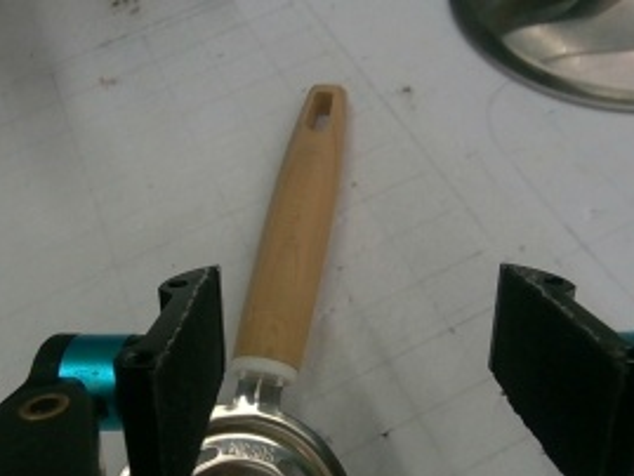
Input: the depth at the handle?
(A) 6 inches
(B) 10 inches
Output: A
Input: What's the actual width across the handle, in inches? No need to be exact.
Output: 1 inch
